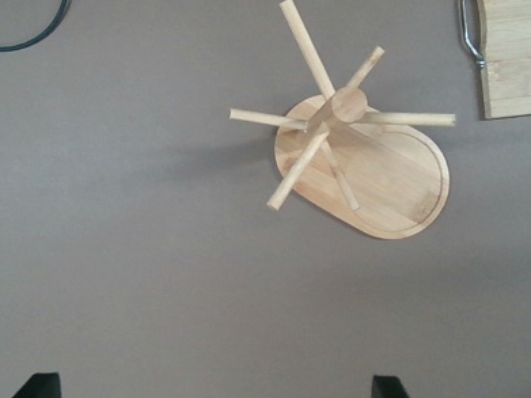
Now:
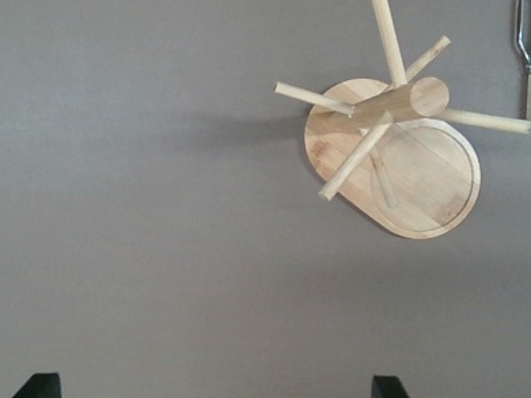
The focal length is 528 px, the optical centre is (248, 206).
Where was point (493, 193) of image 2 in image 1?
[464, 186]
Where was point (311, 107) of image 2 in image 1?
[277, 128]
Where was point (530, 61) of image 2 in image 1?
[479, 57]
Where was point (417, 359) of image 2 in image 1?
[414, 355]
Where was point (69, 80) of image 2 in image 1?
[52, 132]
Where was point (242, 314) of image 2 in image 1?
[239, 331]
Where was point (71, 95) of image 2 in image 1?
[55, 145]
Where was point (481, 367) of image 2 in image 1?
[478, 356]
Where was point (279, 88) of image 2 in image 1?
[233, 115]
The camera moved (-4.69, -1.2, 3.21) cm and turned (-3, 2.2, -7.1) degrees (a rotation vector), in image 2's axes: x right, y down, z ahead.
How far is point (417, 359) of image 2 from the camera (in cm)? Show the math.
Match in image 1: (414, 355)
Lens distortion: small
Without the rotation = (414, 355) rotated by (3, -2.2, 7.1) degrees = (372, 342)
Parallax in x = 372 − 417 = -45 px
Pixels from centre = 372 − 248 = 124 px
Depth = (focal length × move right − pixels from centre × move ahead) / parallax = (528 × (-4.69) − 124 × 3.21) / (-45) = (-2476.32 − 398.04) / (-45) = -2874.36 / (-45) = 63.9 cm
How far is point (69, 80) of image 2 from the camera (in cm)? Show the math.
Match in image 1: (52, 132)
Lens distortion: small
Without the rotation = (52, 132) rotated by (3, -2.2, 7.1) degrees = (39, 77)
Parallax in x = 39 − 69 = -30 px
Pixels from centre = 39 − 248 = -209 px
Depth = (focal length × move right − pixels from centre × move ahead) / parallax = (528 × (-4.69) − (-209) × 3.21) / (-30) = (-2476.32 − (-670.89)) / (-30) = -1805.43 / (-30) = 60.2 cm
